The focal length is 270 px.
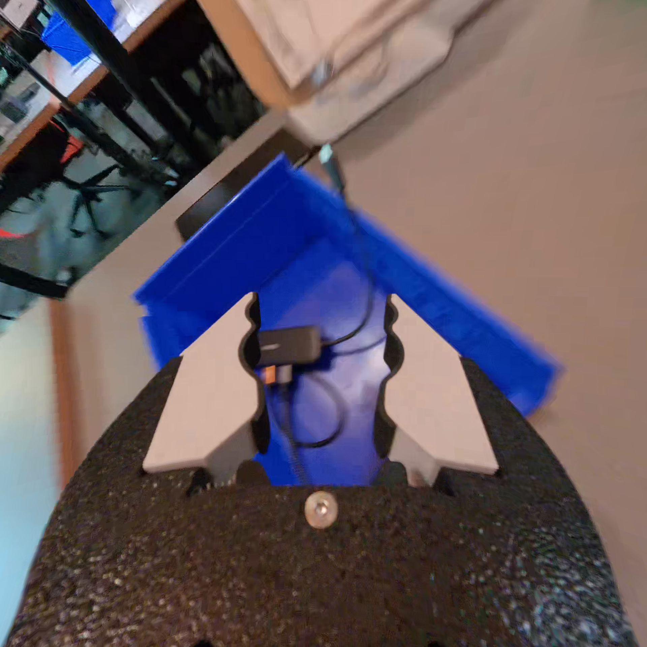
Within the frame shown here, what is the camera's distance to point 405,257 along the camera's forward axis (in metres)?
0.186

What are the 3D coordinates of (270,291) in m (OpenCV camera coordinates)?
(-0.068, -0.041, 0.348)

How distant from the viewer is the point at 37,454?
1.245 feet

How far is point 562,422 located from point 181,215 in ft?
1.879

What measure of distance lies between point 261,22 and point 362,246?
0.243 metres

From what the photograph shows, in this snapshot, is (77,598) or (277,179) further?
(277,179)

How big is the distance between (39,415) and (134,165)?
5.211 ft

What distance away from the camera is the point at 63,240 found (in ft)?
7.466

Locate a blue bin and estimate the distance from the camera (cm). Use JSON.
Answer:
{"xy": [224, 266], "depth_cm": 31.1}

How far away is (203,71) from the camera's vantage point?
1668mm

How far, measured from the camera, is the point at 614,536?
17.5 cm

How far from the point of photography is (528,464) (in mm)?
61

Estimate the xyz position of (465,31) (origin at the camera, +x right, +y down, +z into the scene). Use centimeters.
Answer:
(19.6, -40.5, 37.6)

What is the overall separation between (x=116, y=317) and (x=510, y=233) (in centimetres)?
56.5

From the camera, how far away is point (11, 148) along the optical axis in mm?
1064

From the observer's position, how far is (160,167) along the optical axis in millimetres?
1796

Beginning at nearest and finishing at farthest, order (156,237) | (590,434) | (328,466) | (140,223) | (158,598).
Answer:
(158,598) < (590,434) < (328,466) < (156,237) < (140,223)

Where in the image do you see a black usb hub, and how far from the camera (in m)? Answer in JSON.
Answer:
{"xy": [288, 344], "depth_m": 0.278}

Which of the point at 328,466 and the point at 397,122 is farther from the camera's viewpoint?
the point at 397,122
